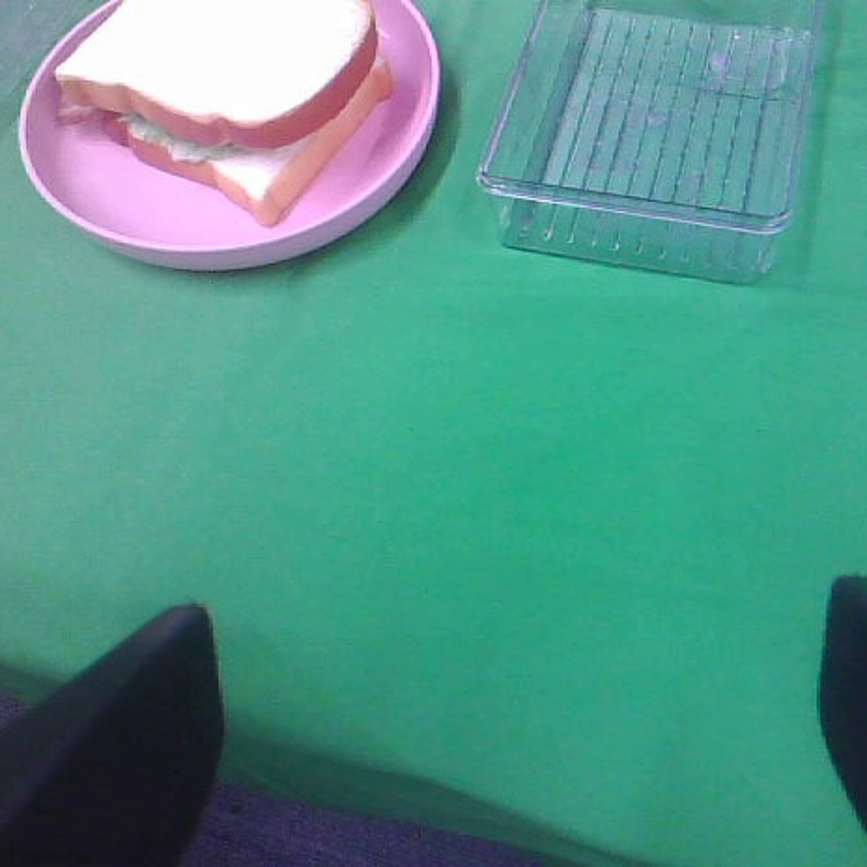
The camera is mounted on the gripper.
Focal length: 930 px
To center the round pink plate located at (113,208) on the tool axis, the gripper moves 0.174 meters left and 0.006 meters up.
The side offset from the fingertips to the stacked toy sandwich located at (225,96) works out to 0.123 meters left.
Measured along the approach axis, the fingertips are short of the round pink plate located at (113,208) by 0.345 meters.
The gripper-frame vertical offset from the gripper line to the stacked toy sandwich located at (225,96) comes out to 0.055 meters up.
